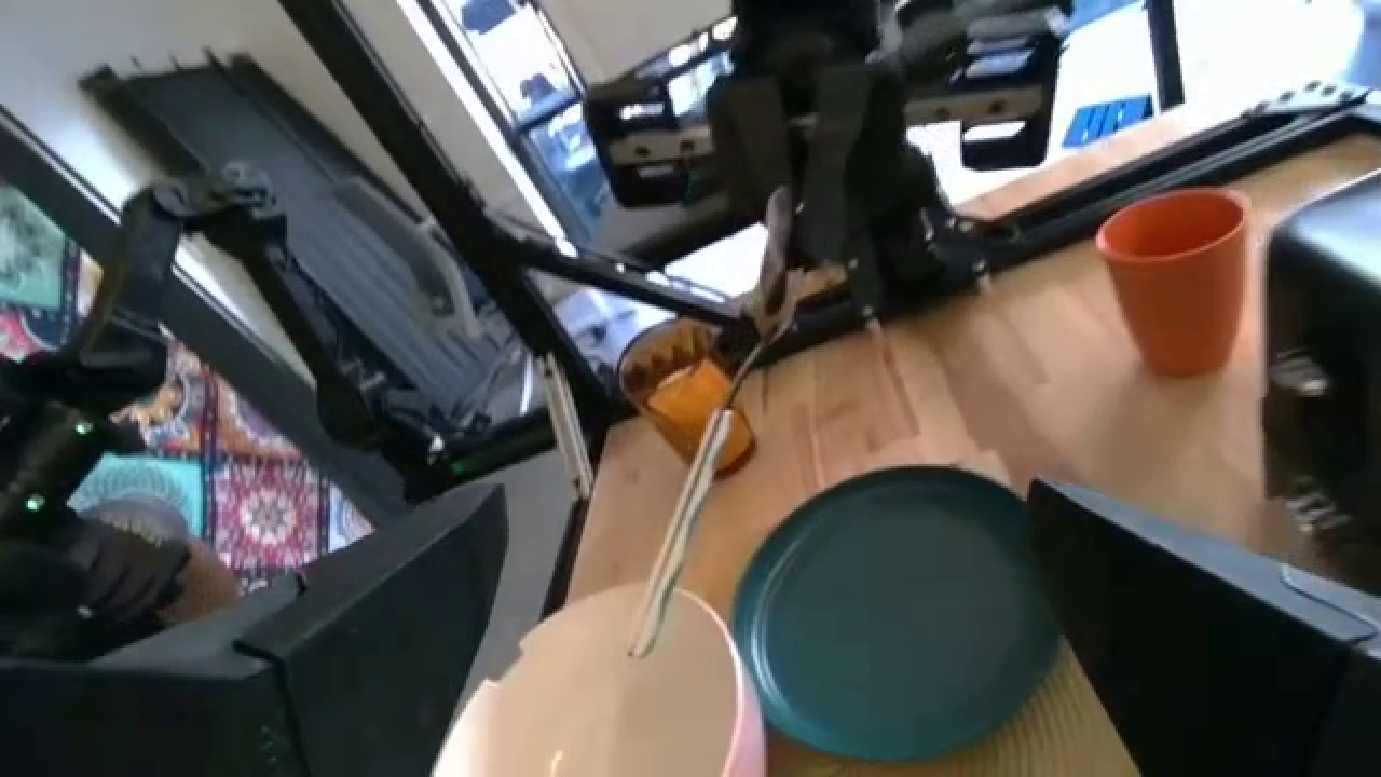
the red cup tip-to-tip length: 119mm
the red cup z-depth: 418mm
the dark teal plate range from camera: 417mm
